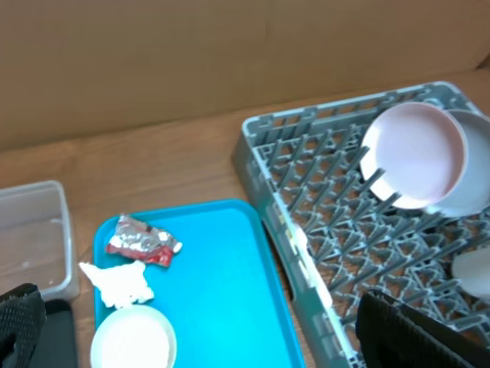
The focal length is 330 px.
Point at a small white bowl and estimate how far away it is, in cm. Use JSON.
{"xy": [137, 323], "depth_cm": 51.1}
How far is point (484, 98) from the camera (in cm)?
83.9
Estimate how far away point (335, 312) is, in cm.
54.0
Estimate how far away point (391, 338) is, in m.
0.08
